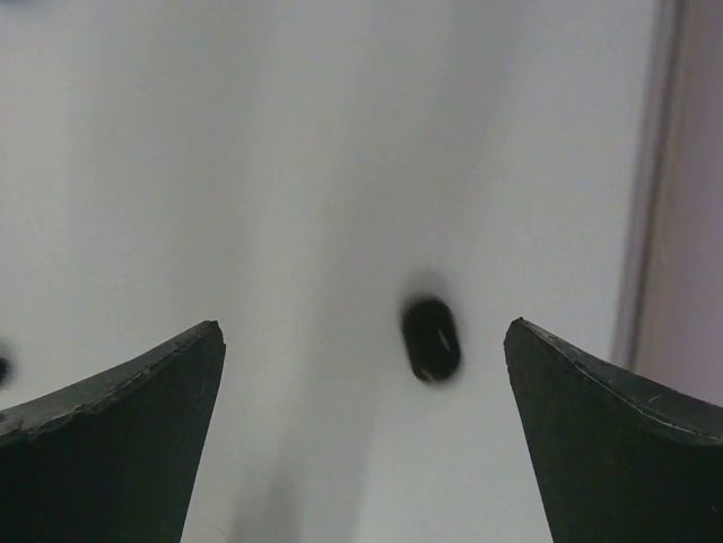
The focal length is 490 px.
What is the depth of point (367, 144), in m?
0.362
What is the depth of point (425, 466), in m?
0.371
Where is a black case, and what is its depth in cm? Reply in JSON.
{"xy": [432, 338], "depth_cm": 34.9}
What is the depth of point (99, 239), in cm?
35.3
